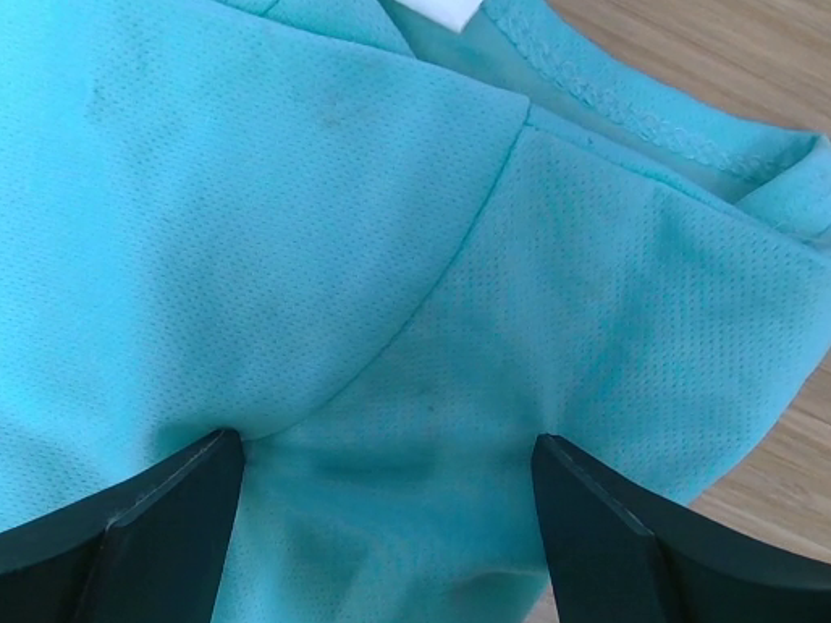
- How far does the camera sit from the teal cloth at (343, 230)?
- 139 mm.
- Tell the distance of the fingers tips to the white label.
- 98 mm.
- The teal cloth sideways from the fingers: how far?
- Left: 8 mm.
